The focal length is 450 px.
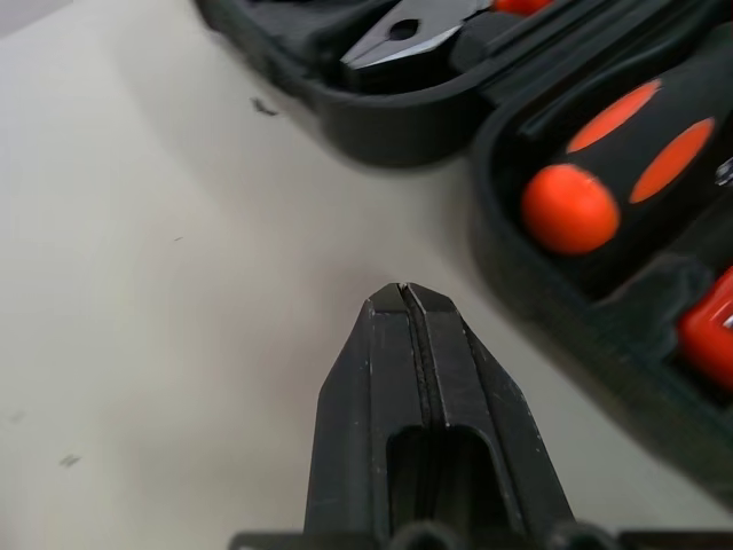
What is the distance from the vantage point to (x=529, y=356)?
0.104 metres

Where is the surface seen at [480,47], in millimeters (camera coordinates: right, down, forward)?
(31, -61, 121)

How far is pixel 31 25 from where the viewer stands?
0.190 m

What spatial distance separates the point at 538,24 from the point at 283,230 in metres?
0.087

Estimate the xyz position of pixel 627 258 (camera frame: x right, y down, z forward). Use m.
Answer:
(0.058, -0.004, 0.101)

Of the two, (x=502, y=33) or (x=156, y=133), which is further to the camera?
(x=156, y=133)

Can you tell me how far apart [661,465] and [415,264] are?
6.9 cm

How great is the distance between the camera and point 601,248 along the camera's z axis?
100 millimetres

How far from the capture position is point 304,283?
0.382 ft

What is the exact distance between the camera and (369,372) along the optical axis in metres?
0.065

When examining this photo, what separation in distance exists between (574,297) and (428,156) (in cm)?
6.2

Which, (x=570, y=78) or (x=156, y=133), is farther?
(x=156, y=133)

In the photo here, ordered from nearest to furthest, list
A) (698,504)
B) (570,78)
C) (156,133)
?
(698,504), (570,78), (156,133)

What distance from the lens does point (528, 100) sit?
105 mm

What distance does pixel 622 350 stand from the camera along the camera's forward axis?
0.078 m

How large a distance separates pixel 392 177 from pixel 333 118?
0.076ft

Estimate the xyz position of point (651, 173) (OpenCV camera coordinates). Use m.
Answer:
(0.062, -0.022, 0.098)

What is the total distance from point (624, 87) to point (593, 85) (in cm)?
1.1

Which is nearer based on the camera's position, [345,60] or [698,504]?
[698,504]

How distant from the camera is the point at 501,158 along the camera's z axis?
103 millimetres

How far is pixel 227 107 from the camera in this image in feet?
0.493

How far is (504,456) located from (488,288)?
0.061 metres

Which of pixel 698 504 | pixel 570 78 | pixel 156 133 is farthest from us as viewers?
pixel 156 133
